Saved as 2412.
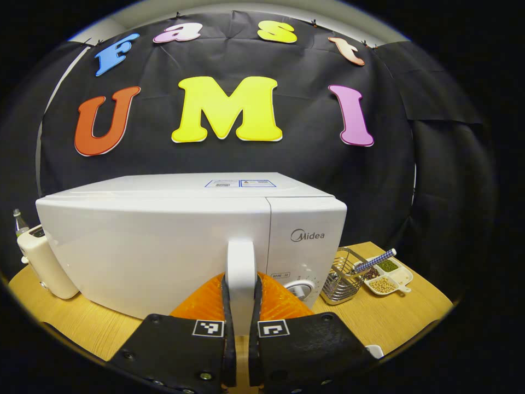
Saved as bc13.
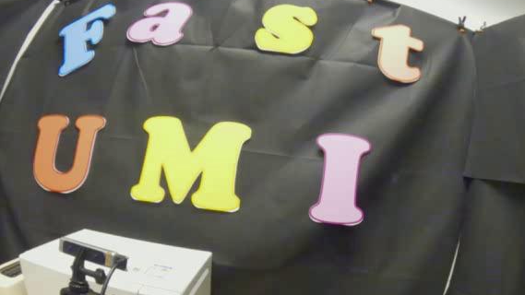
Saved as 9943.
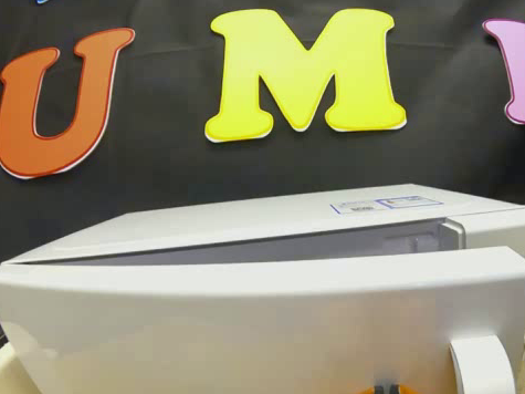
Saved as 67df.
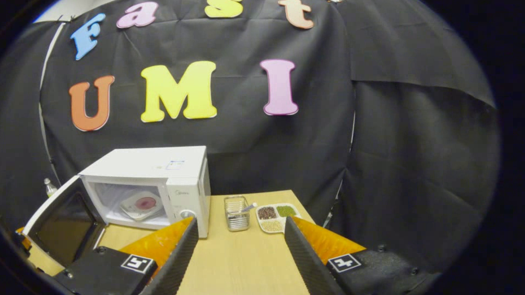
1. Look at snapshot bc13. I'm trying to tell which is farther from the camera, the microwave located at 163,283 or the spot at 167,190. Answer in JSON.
{"value": "spot at 167,190"}
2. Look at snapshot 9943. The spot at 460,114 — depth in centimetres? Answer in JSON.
{"value_cm": 55.4}
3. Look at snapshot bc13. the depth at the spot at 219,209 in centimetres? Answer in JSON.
{"value_cm": 89.0}
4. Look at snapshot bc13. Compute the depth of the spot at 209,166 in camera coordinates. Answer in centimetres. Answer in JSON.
{"value_cm": 91.7}
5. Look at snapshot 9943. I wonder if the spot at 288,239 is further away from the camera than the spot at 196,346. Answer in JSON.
{"value": true}
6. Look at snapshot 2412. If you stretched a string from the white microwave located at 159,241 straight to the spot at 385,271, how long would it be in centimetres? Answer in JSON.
{"value_cm": 45.5}
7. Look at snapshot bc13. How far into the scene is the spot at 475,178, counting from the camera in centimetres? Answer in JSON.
{"value_cm": 81.4}
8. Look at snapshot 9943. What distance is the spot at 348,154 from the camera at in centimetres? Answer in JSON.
{"value_cm": 56.6}
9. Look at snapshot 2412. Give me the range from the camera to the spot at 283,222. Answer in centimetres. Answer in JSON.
{"value_cm": 12.9}
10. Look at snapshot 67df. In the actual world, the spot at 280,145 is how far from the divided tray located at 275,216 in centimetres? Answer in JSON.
{"value_cm": 41.3}
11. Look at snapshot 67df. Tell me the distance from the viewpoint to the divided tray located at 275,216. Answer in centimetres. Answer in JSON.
{"value_cm": 59.4}
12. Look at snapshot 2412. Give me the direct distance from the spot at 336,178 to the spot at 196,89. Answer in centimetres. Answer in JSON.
{"value_cm": 57.1}
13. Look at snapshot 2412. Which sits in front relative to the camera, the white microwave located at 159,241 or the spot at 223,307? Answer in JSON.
{"value": "spot at 223,307"}
